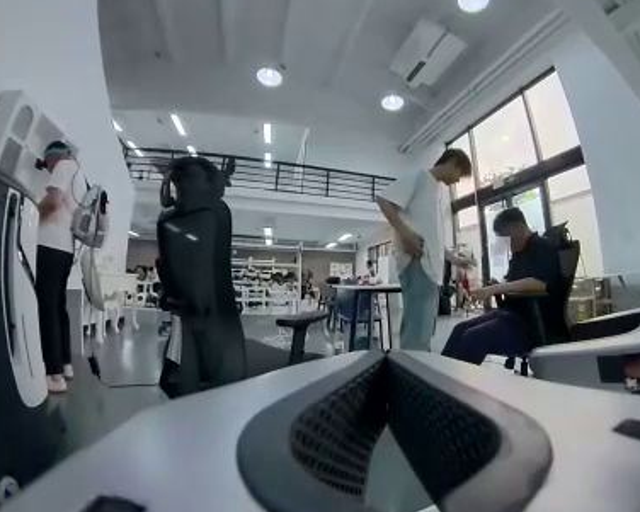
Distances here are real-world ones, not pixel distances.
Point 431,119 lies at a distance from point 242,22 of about 4.87 metres.
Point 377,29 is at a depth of 4.04 metres.
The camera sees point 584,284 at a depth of 2.11 metres.
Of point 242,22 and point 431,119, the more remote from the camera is point 431,119.
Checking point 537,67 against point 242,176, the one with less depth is point 537,67.
